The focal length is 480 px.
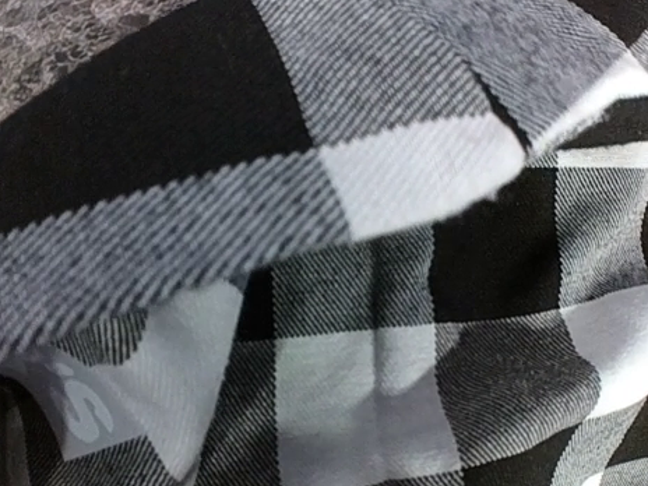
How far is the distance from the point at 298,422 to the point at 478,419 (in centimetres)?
4.1

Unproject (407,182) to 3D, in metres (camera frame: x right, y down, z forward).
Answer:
(0.009, -0.007, 0.054)

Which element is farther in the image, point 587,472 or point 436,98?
point 587,472

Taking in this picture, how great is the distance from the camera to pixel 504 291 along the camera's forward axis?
0.116 m

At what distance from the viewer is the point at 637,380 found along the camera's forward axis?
0.349ft

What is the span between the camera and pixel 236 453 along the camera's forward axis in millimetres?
102

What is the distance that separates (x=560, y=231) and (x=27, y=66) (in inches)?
5.76

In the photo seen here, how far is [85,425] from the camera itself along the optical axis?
0.252 feet

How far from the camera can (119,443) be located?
77 mm

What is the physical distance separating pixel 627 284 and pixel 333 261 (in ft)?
0.285

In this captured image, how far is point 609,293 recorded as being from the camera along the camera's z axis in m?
0.118

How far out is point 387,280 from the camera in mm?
112

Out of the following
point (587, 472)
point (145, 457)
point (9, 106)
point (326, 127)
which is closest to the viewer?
point (326, 127)

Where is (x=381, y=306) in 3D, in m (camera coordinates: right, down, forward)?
(0.014, 0.015, 0.111)

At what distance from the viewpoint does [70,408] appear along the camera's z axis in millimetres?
76

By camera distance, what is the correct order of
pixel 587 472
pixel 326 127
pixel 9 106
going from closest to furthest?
pixel 326 127
pixel 9 106
pixel 587 472

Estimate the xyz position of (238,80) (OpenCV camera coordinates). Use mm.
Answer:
(-11, -20, 57)

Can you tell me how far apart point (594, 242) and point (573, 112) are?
0.238ft

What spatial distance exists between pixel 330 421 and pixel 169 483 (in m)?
0.040

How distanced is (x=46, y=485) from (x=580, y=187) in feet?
0.488

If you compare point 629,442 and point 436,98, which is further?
point 629,442

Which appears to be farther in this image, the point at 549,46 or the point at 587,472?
the point at 587,472

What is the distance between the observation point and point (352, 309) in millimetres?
111
